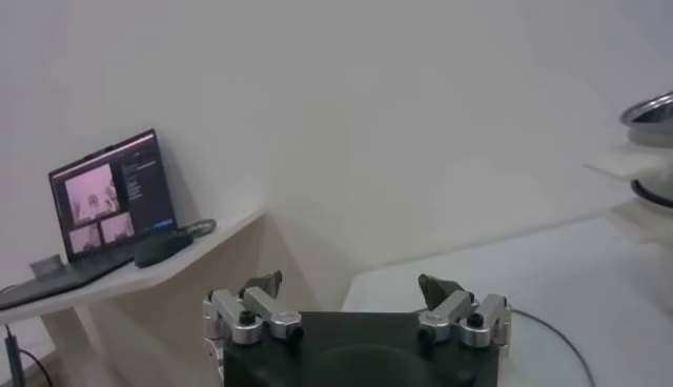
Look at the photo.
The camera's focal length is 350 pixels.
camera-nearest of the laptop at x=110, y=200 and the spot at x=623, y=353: the spot at x=623, y=353
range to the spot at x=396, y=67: 0.678 m
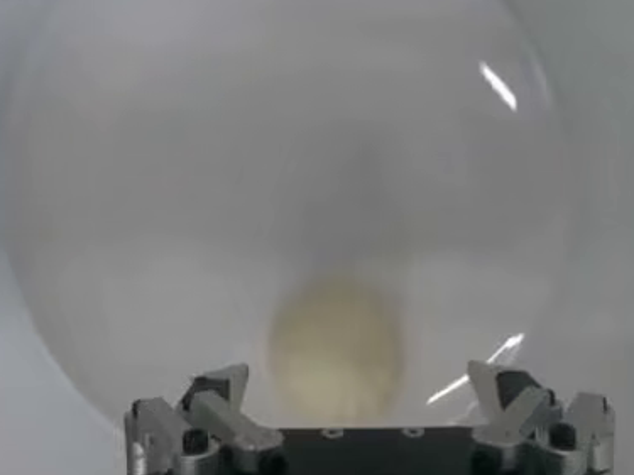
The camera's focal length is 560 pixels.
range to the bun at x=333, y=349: 0.336 m
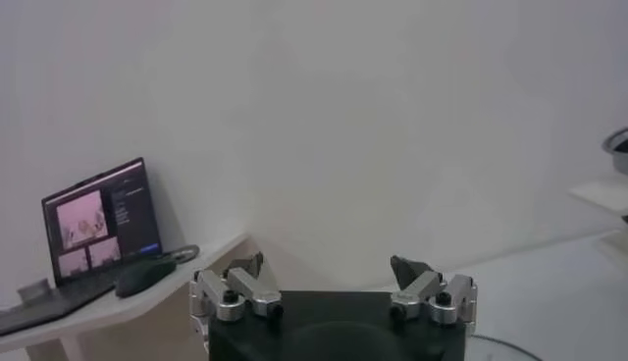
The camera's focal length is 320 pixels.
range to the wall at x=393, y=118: 0.662 m
